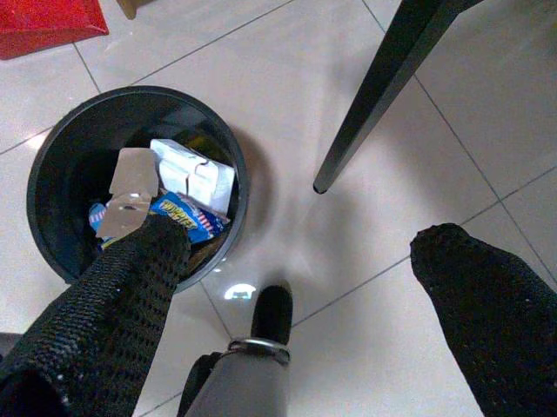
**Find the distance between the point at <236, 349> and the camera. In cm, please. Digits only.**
37.3

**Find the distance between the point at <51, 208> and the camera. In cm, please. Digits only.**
43.5

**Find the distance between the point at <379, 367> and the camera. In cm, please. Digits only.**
62.5

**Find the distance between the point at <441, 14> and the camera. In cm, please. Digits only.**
17.1

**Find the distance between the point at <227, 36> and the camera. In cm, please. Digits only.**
69.7

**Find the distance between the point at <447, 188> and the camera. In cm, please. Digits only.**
66.1

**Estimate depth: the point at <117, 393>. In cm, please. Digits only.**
6.3

